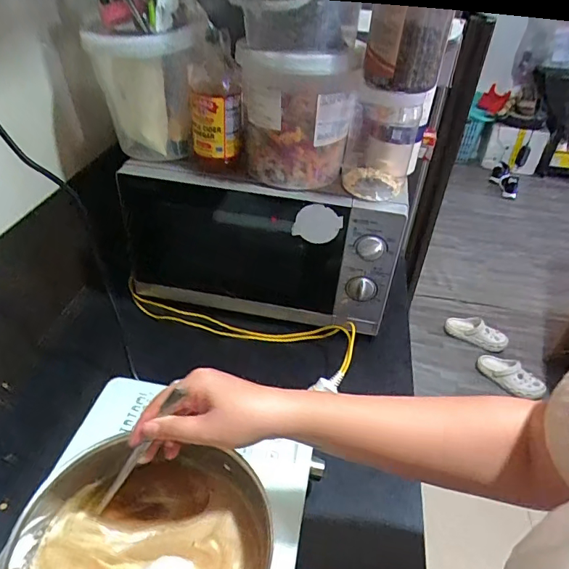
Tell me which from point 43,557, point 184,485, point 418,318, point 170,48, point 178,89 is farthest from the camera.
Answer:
point 418,318

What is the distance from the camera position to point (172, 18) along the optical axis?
62.2 centimetres

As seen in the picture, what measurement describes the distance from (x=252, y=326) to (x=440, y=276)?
1.631 meters

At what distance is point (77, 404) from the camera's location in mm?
695

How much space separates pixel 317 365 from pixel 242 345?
0.430ft

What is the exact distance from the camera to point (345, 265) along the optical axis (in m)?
0.706

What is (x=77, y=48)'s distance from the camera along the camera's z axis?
71.6 cm

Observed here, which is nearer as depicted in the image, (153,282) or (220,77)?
(220,77)

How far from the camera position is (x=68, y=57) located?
73.6 cm

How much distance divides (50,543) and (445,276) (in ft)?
6.862

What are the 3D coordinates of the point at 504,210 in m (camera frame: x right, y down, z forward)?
(1.221, -0.408, 2.581)

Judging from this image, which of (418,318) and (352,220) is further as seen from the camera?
(418,318)

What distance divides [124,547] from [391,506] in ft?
1.002

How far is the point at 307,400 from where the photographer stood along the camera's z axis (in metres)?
0.404

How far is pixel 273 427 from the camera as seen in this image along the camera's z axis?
1.279ft

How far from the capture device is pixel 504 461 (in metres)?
0.377

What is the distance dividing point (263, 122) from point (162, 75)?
0.165 metres

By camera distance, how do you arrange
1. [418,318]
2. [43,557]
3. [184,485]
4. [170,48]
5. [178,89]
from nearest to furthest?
1. [43,557]
2. [184,485]
3. [170,48]
4. [178,89]
5. [418,318]

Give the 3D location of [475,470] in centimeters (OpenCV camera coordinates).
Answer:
(15.7, 15.3, 38.4)

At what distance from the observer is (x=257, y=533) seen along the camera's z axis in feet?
1.471

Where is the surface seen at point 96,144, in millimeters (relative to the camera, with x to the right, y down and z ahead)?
(-326, -244, 810)

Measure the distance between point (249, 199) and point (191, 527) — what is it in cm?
43.4

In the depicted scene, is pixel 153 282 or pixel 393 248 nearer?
pixel 393 248
